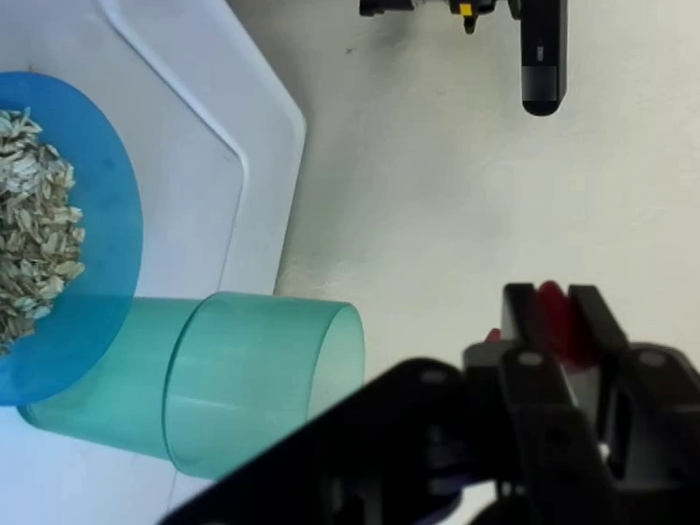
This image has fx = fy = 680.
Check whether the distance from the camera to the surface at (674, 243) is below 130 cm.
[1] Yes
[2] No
[1] Yes
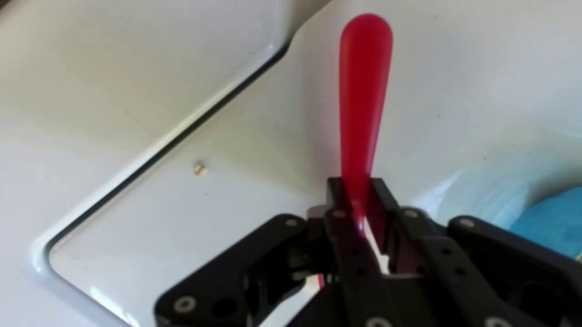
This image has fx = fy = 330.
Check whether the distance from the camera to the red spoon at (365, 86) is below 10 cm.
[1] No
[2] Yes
[1] No
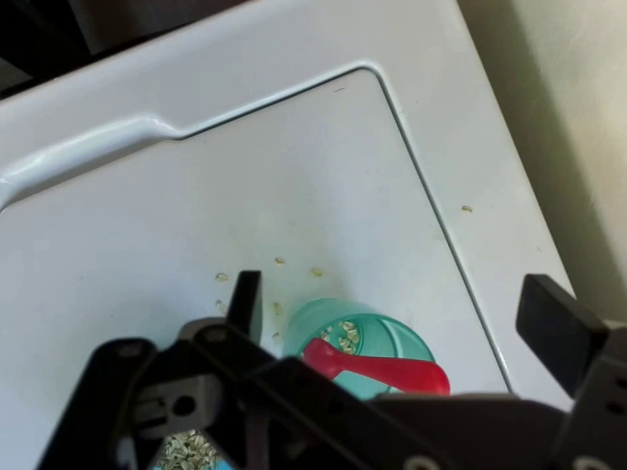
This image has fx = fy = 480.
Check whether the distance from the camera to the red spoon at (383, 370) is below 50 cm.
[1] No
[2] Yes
[2] Yes
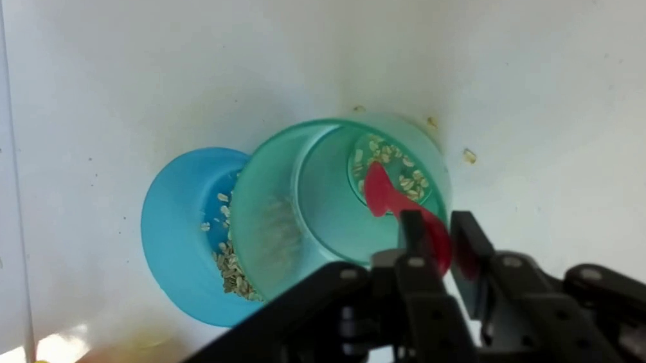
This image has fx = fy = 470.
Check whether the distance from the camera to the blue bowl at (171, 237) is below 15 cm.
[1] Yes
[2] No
[2] No
